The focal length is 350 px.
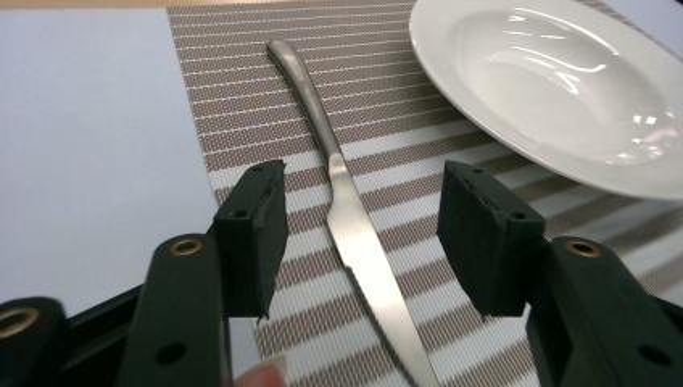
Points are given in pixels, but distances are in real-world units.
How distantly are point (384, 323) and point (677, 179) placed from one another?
0.175m

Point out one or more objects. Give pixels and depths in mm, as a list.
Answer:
- steel knife [347,194]: 177 mm
- white plate [556,97]: 250 mm

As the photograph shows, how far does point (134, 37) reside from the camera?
0.221m

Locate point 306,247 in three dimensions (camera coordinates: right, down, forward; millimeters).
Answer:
(-15, 25, 159)

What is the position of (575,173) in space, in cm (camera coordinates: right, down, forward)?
(11.5, -0.9, 16.8)

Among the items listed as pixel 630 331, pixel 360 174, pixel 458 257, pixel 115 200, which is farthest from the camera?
pixel 360 174

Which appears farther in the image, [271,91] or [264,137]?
[271,91]

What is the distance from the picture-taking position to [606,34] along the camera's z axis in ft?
0.886

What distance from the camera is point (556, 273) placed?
2.64 inches

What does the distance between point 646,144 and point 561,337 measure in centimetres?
22.5

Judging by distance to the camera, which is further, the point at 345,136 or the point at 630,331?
the point at 345,136

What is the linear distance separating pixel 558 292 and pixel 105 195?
0.574 ft

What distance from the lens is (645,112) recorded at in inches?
9.38

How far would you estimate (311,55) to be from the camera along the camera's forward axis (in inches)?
9.49

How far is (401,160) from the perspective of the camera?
199 mm

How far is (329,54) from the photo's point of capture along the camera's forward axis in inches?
9.65

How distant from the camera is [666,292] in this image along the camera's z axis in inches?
7.07

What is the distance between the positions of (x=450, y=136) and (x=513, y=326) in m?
0.114
